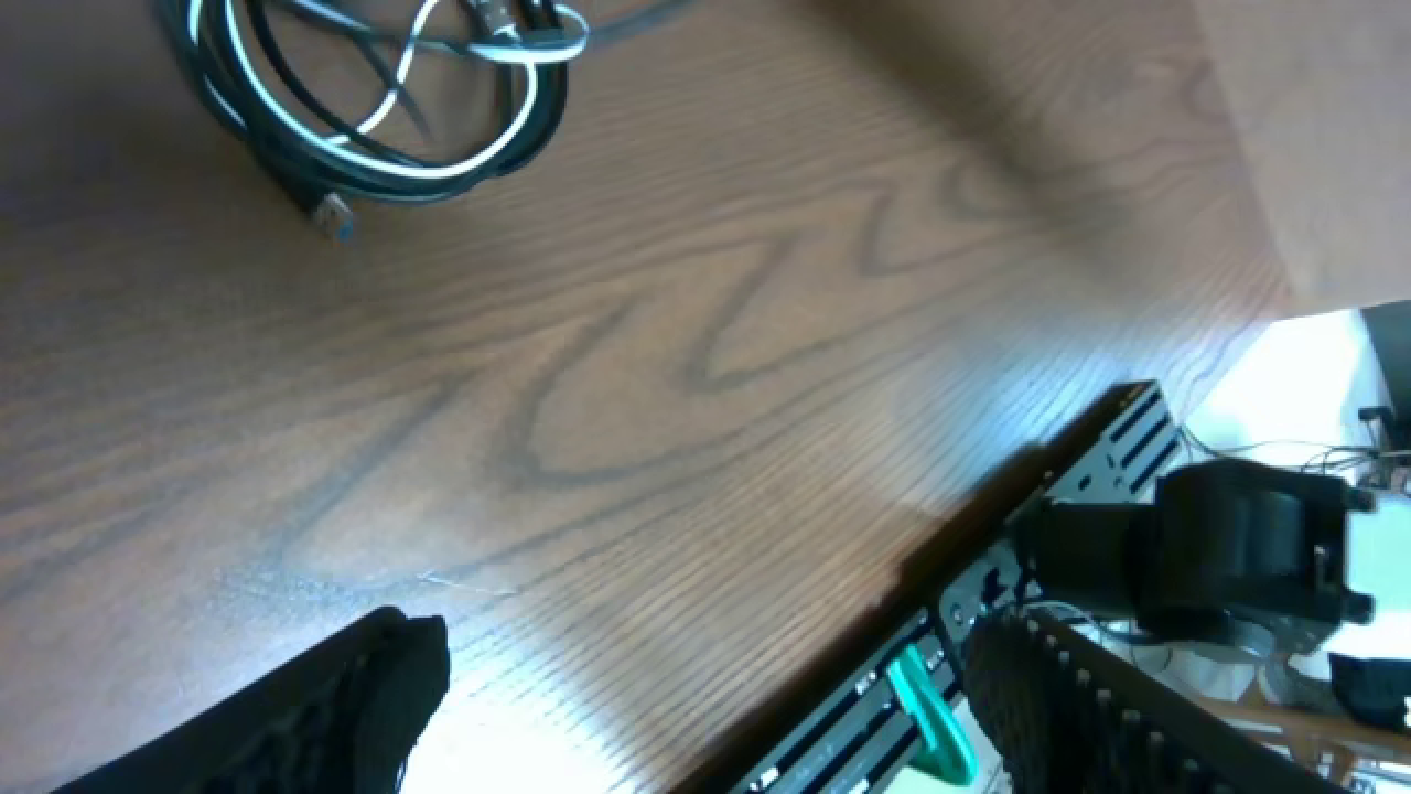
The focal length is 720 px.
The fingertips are 20.8 centimetres off the table.
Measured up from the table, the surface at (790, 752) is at 1.7 centimetres.
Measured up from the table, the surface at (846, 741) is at 1.9 centimetres.
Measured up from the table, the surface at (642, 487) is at 0.0 centimetres.
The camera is 29.2 centimetres above the table.
